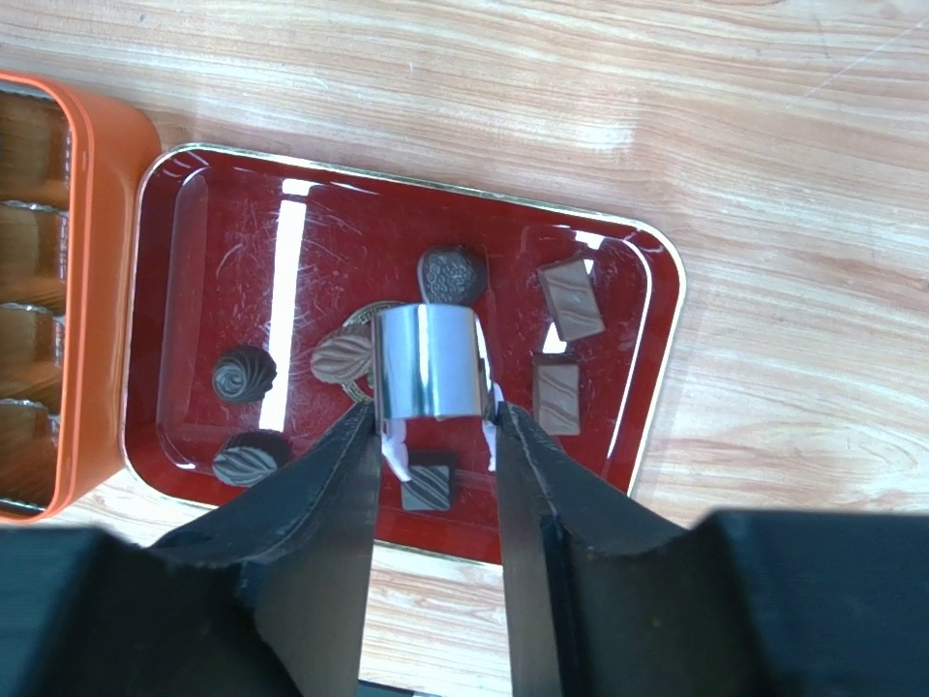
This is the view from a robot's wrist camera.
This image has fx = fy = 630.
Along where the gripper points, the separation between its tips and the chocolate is one hundred thirteen millimetres.
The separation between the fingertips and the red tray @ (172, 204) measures one hundred ninety-nine millimetres.
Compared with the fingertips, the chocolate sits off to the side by eight millimetres to the right.
